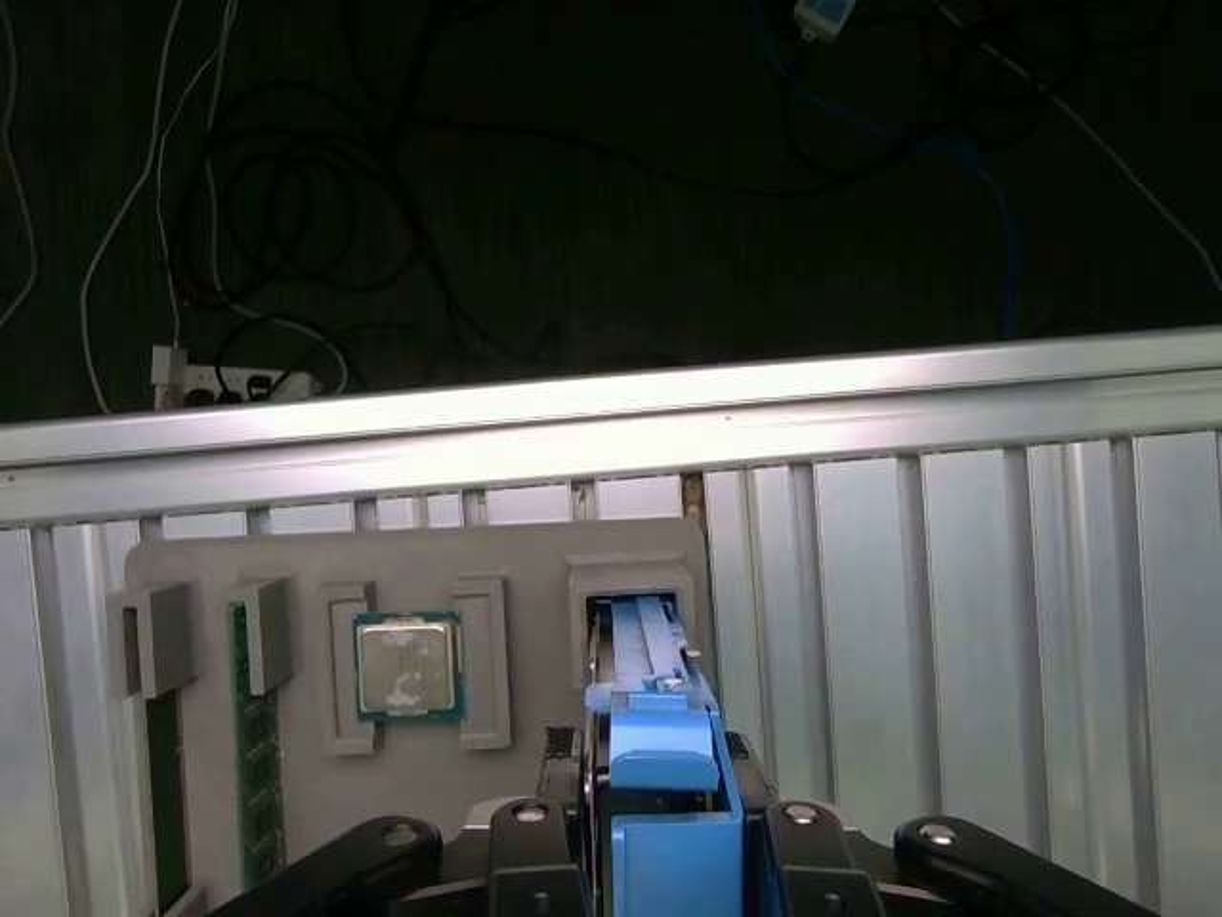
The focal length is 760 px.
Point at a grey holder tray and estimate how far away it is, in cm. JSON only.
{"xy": [535, 553], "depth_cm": 27.0}
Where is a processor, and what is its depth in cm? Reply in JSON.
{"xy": [405, 669], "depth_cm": 25.8}
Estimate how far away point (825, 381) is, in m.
0.276
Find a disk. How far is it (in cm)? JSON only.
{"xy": [642, 640], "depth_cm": 18.8}
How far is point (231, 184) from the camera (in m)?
1.107
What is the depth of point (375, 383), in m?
1.108
